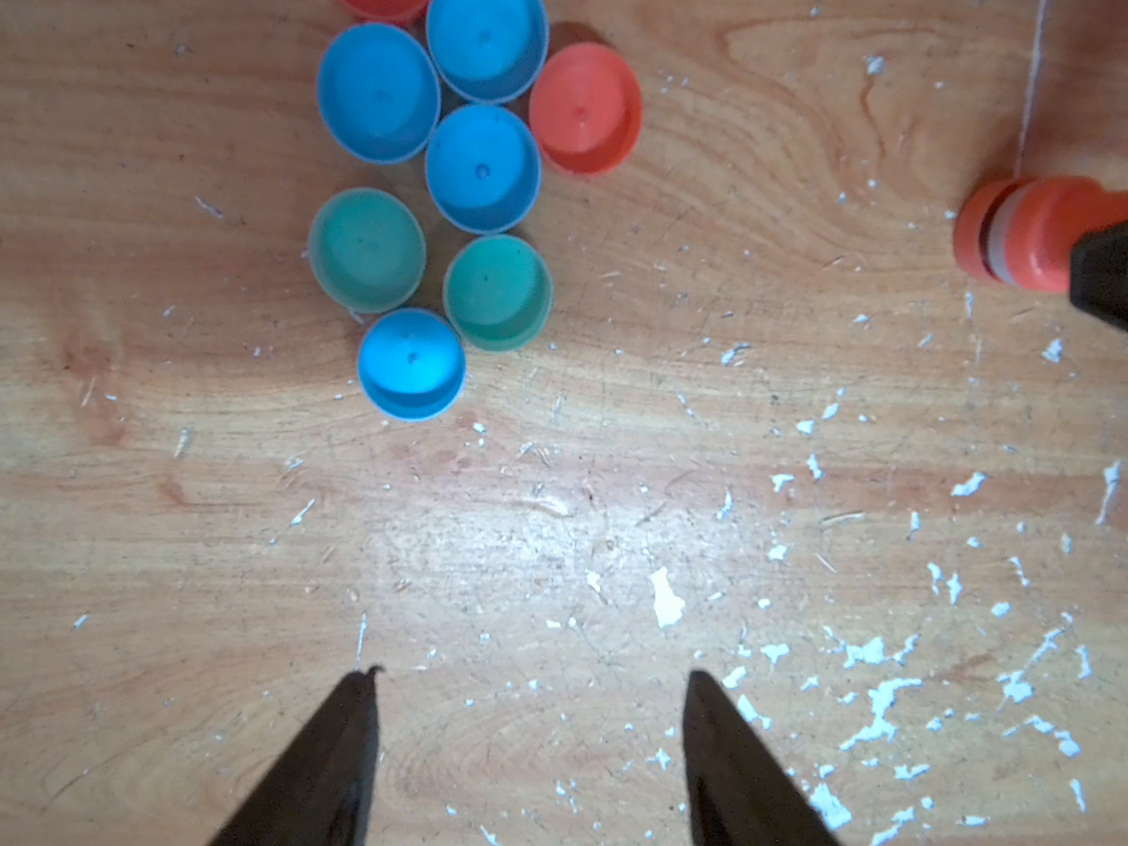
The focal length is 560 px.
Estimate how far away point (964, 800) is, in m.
0.213
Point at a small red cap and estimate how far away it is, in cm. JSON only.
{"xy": [589, 93], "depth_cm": 13.1}
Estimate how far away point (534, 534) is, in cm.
16.2
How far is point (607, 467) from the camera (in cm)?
16.0
